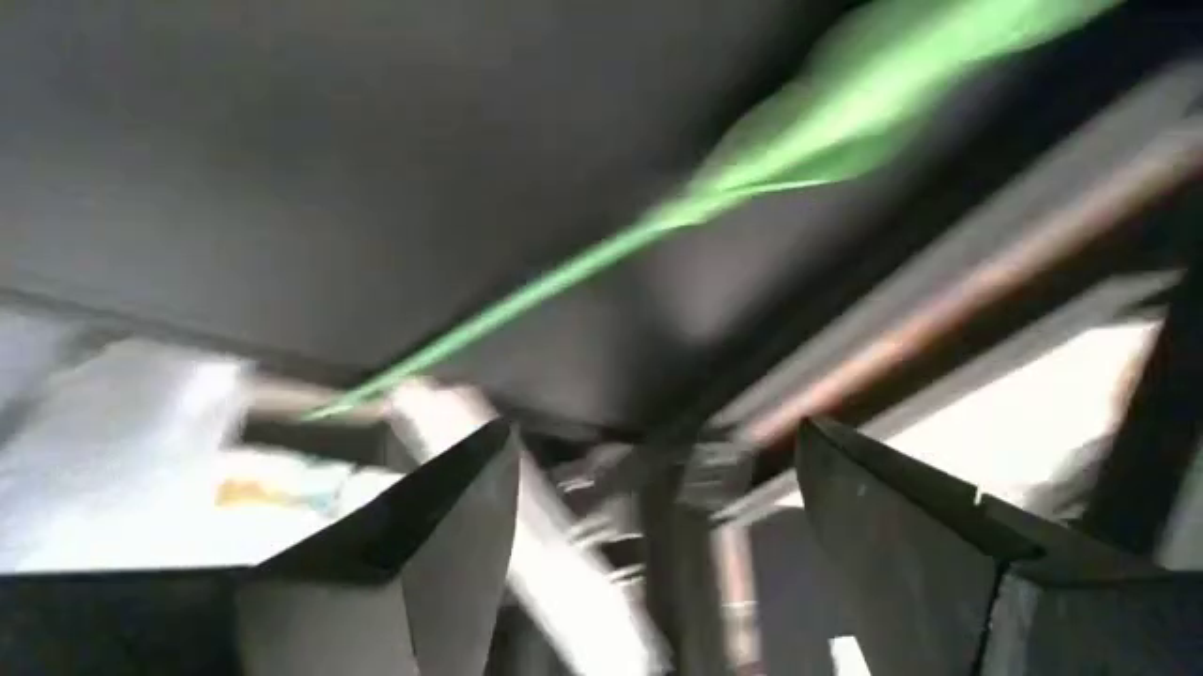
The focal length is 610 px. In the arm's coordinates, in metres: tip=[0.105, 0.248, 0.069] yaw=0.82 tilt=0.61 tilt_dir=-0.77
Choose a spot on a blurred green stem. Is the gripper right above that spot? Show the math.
Blurred green stem: pixel (790, 153)
Where the gripper would land: (661, 182)
Gap right in the picture ≈ 0.024 m
Gap up in the picture ≈ 0.020 m
Picture right, in the arm's axes = (cos(yaw), sin(yaw)) = (cos(0.82), sin(0.82)) = (0.682, 0.731)
Picture up, in the arm's axes = (-sin(yaw), cos(yaw)) = (-0.731, 0.682)
Move = gap right · picture right + gap up · picture up = 0.024 · (0.682, 0.731) + 0.020 · (-0.731, 0.682) = (0.002, 0.031) m
Goal = tip + move = (0.105, 0.248) + (0.002, 0.031) = (0.107, 0.279) m
Length of the move = √(0.002² + 0.031²) = 0.031 m
Lined up (within 0.02 m)? 0.031 ≥ 0.02, so no
